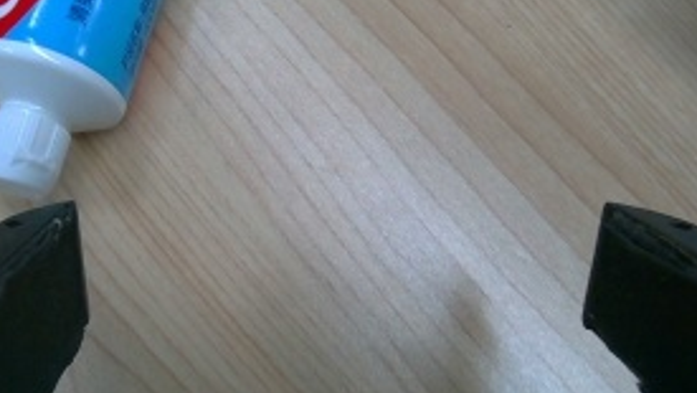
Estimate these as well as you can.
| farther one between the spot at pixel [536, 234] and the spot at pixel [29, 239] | the spot at pixel [536, 234] |
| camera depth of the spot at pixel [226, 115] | 0.146 m |
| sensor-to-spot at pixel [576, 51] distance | 0.158 m |
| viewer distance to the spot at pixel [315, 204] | 0.142 m |
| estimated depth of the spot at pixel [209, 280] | 0.135 m |
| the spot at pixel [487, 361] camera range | 0.134 m |
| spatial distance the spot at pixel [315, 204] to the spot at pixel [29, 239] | 0.078 m |
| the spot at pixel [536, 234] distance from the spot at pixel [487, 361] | 0.034 m |
